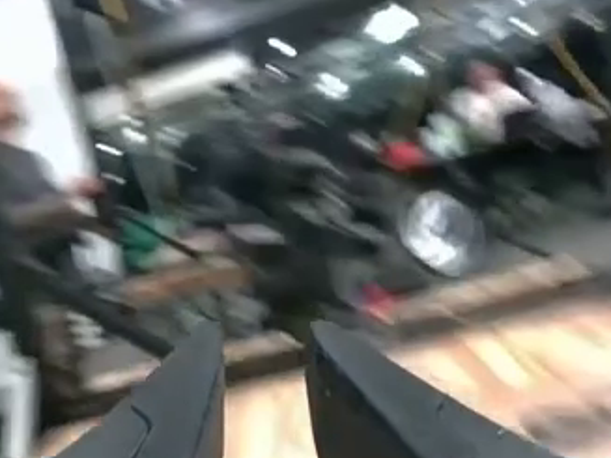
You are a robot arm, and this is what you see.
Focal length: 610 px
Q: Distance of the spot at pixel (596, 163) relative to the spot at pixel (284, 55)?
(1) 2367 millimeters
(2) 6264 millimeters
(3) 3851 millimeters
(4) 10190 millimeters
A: 1
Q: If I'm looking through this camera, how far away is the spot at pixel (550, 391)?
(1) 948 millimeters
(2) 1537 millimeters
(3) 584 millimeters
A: 3
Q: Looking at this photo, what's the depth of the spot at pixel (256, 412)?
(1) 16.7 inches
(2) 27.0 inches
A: 2
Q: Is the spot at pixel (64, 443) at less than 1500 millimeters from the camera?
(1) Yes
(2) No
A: 1
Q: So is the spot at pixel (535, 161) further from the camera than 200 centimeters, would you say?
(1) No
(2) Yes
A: 2
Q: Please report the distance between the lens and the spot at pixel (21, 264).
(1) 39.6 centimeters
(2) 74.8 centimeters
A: 2
